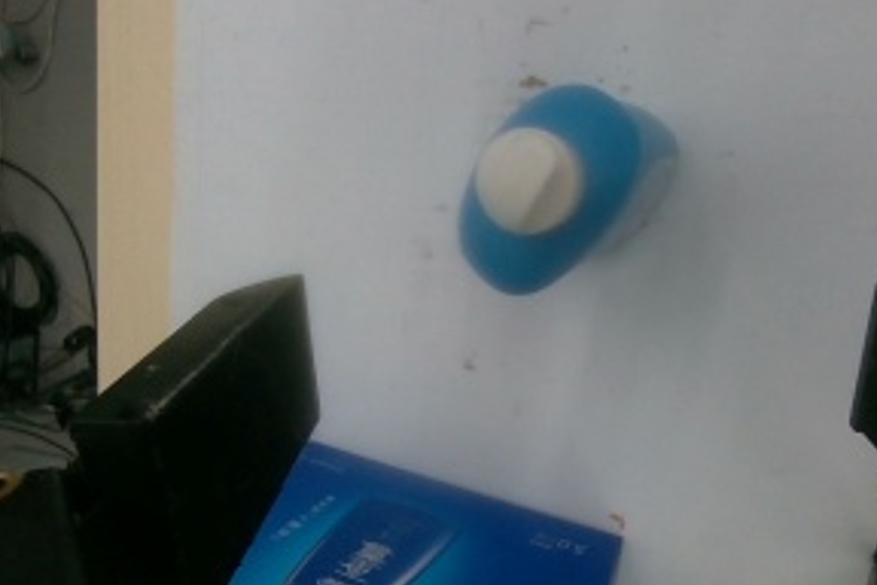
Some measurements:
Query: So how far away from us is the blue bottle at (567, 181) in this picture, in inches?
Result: 8.0in
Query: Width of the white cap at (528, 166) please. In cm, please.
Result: 3.3cm
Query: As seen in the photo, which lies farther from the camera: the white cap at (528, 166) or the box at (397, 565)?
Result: the box
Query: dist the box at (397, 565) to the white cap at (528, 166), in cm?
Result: 25.5cm
